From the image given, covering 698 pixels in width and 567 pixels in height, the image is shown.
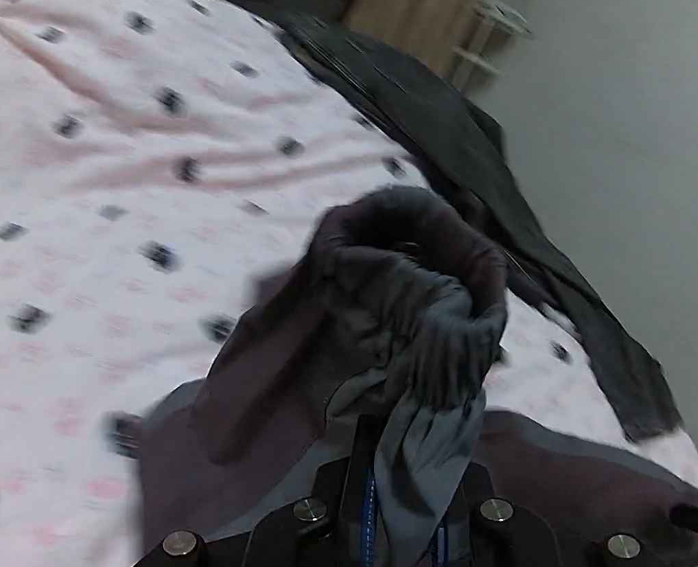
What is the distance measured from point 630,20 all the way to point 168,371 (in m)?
1.805

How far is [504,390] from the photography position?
15.16 inches

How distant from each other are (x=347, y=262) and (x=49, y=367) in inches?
10.58

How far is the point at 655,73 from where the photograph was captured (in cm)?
105.5

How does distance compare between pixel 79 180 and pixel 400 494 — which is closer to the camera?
pixel 400 494

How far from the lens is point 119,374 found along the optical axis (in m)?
0.268

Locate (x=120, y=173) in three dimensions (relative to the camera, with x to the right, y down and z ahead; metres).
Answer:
(-0.274, -0.135, 0.437)

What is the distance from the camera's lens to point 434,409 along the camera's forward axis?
0.094 m

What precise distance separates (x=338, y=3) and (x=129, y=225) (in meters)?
1.724

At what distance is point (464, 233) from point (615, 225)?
146.6cm

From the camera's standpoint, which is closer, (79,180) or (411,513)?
(411,513)

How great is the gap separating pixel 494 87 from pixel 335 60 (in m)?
1.484

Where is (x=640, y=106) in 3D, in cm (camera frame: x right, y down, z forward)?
(100.4, -66.4, 113.0)

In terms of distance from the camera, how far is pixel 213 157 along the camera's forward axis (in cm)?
48.7

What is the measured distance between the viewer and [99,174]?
425mm

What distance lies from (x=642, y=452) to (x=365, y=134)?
1.846ft

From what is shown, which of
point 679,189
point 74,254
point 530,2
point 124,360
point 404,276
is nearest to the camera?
point 404,276

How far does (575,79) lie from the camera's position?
1.375 meters

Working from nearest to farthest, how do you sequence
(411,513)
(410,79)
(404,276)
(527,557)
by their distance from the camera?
1. (527,557)
2. (411,513)
3. (404,276)
4. (410,79)

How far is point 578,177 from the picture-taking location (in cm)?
138.9

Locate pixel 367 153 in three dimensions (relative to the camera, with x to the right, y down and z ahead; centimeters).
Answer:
(2.4, -18.7, 58.4)

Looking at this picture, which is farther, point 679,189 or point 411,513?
point 679,189

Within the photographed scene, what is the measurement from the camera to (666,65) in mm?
1012
